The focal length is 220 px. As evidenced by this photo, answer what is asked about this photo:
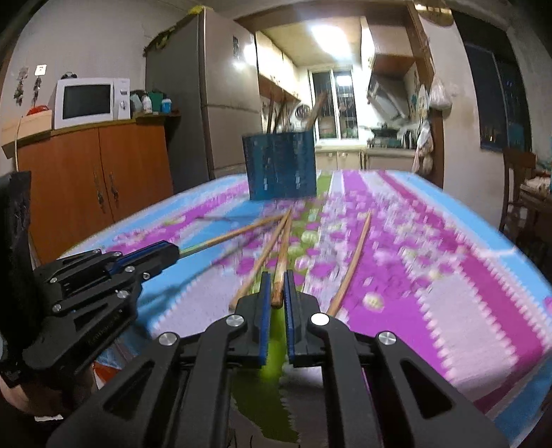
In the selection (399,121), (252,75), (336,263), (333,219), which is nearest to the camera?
(336,263)

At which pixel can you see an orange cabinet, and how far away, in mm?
(97, 184), 671 mm

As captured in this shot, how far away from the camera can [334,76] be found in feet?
9.906

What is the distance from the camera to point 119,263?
4.93 inches

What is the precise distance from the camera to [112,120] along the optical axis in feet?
2.322

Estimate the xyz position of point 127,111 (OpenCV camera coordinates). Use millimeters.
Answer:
(-736, -564, 778)

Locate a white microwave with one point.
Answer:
(91, 102)

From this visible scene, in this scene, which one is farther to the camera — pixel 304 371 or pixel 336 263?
pixel 336 263

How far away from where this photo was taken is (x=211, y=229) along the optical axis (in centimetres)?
32.4

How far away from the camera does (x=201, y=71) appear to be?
34.58 inches

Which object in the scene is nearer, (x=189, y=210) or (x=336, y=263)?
(x=336, y=263)

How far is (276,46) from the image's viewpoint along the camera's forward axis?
2.158 meters

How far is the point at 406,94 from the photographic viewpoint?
1709 mm

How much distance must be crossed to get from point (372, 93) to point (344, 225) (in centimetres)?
290.4

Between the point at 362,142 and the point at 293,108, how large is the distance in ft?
4.327

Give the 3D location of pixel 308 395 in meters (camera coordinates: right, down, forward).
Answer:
(0.017, 0.088, 0.085)

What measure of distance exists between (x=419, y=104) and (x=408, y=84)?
0.700m

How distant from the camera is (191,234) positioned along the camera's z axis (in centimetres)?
31.5

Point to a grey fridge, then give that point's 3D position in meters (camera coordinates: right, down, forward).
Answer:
(209, 110), at (-0.337, -0.576, 0.956)

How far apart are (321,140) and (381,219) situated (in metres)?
3.566
